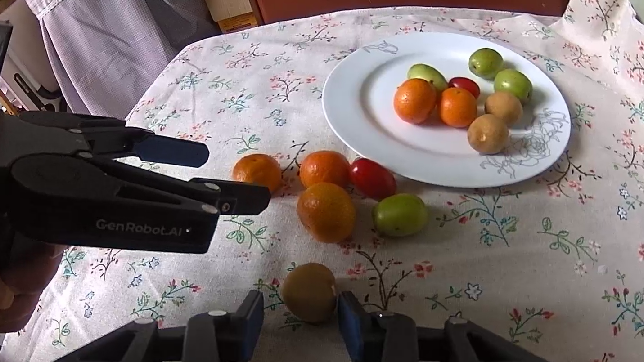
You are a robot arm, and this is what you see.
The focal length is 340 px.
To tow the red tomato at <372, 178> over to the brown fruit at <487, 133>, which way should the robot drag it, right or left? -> Right.
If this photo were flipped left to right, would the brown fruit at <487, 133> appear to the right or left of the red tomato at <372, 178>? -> Left.
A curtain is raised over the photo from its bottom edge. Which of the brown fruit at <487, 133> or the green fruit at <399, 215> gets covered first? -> The green fruit.
